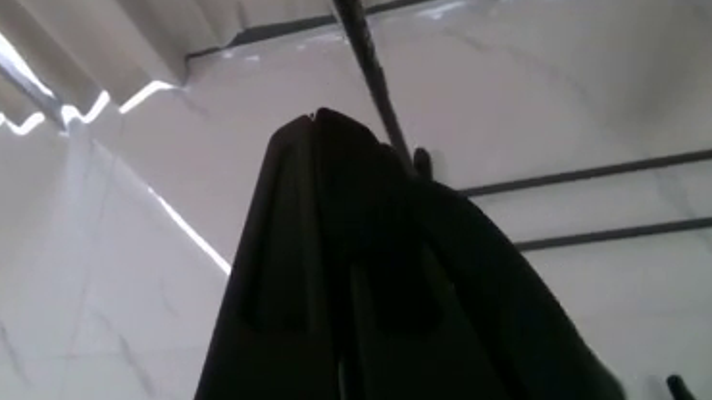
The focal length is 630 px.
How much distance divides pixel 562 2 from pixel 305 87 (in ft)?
2.240

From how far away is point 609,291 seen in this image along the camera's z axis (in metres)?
1.257

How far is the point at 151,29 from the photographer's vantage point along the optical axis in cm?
165.6

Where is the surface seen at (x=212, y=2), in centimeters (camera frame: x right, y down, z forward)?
(-40.7, -56.0, 169.6)

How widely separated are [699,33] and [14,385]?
1809 mm

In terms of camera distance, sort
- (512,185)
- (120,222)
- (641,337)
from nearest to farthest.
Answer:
(641,337) < (512,185) < (120,222)

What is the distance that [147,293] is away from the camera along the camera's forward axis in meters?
1.500

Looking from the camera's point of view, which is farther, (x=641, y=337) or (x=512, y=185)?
(x=512, y=185)

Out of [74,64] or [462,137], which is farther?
[74,64]

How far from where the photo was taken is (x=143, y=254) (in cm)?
155.7

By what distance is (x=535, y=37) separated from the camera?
1579 millimetres

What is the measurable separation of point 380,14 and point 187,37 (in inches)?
22.25

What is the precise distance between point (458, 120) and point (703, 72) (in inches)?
20.13

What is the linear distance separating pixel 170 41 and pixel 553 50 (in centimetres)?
103.3

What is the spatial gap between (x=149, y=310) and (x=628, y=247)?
1049 mm

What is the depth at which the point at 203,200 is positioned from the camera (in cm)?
158.7

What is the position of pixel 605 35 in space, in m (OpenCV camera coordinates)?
(0.577, -0.390, 1.535)

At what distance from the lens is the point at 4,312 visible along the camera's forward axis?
5.164ft

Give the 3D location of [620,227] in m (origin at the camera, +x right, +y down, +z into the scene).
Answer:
(0.508, 0.051, 1.310)

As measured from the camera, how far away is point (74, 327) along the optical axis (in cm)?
150.3

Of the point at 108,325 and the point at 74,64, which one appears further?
the point at 74,64

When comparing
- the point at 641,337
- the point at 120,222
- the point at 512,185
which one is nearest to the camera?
the point at 641,337

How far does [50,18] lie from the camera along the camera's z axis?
5.046 feet
